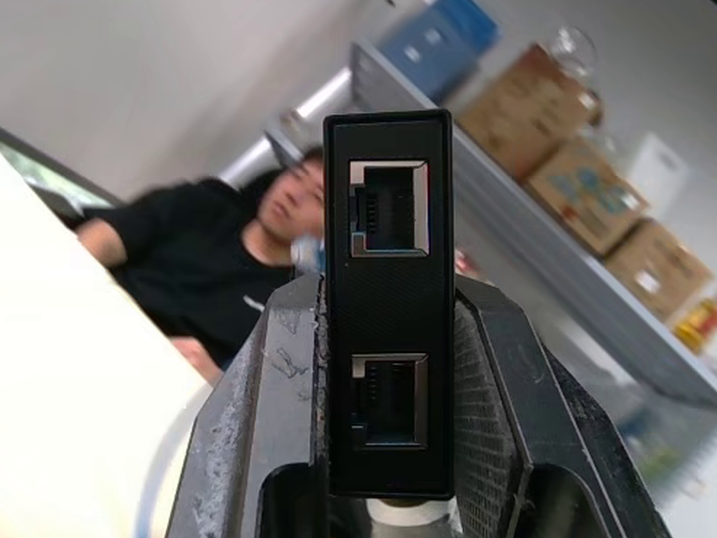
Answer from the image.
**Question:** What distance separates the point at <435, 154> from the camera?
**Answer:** around 86mm

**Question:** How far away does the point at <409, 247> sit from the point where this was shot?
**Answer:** around 86mm

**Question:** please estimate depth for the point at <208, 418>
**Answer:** around 66mm

